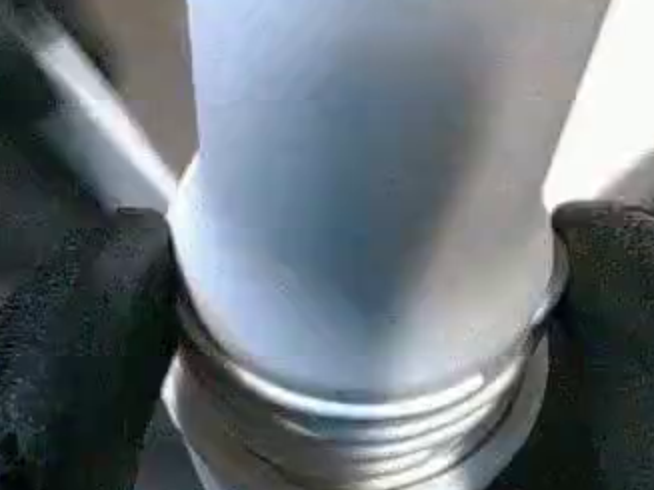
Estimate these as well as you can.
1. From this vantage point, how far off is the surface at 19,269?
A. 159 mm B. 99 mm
A
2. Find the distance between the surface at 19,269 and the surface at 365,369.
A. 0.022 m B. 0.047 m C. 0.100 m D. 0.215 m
C
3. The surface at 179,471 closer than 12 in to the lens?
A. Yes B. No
A
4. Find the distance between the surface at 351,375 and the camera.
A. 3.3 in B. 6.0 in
A
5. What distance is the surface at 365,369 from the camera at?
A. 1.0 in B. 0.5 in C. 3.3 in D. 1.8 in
C
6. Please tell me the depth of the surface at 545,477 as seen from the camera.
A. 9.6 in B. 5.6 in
B
